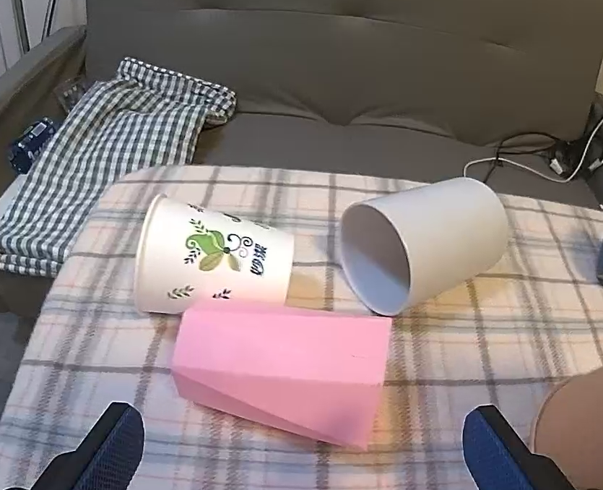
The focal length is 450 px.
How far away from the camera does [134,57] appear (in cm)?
85.5

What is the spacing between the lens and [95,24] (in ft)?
2.687

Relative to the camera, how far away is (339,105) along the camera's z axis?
0.898 metres

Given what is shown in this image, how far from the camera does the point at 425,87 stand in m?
0.863

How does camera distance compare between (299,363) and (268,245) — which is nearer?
(299,363)

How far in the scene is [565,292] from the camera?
12.28 inches

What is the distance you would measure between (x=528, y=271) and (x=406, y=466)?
201mm

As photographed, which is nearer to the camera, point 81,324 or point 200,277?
point 200,277

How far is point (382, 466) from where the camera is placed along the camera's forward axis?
0.664 ft

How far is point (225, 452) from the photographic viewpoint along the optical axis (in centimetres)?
20.2

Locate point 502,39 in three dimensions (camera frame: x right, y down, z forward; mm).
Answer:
(414, -438, 790)

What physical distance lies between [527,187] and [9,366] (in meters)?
1.131

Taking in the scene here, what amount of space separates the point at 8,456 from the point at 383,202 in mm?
253

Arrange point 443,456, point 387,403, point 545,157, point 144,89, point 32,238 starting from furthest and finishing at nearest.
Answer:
point 545,157 > point 144,89 > point 32,238 > point 387,403 > point 443,456

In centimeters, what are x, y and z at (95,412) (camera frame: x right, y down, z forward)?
(-11.1, 8.8, 20.8)

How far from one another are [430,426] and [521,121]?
869 mm

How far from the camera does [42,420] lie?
19.9cm

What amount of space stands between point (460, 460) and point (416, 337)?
8.4 centimetres

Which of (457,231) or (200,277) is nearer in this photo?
(200,277)

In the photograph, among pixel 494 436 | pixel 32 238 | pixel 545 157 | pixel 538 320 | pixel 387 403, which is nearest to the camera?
pixel 494 436

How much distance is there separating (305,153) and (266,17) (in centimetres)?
30.0

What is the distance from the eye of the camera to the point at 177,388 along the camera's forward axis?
20.5 centimetres

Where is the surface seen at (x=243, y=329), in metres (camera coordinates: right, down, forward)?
(-0.026, 0.037, 0.195)
